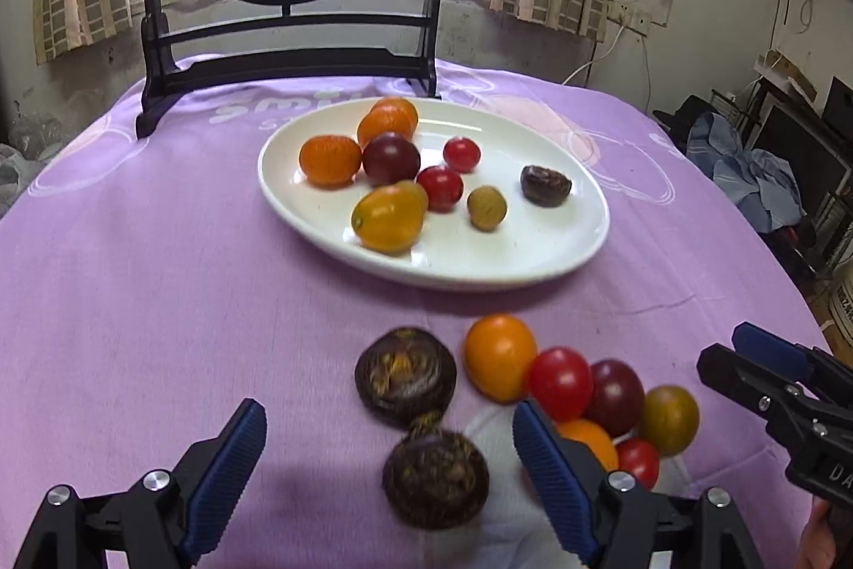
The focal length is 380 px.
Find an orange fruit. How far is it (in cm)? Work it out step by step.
Pixel: (501, 347)
Edge pixels: (485, 395), (510, 315)
Size in the image = √((510 - 485)² + (395 - 315)²) = 84 px
Actual size ≈ 3.8 cm
Distance = focal length × actual size / size in the image = 380 × 3.8 / 84 = 17.2 cm
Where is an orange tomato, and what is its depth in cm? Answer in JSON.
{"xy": [578, 430], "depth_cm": 13.1}
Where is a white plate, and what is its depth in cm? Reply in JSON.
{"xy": [534, 245], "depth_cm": 23.8}
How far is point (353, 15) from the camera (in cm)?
33.5
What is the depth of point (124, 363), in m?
0.16
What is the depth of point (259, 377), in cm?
16.9
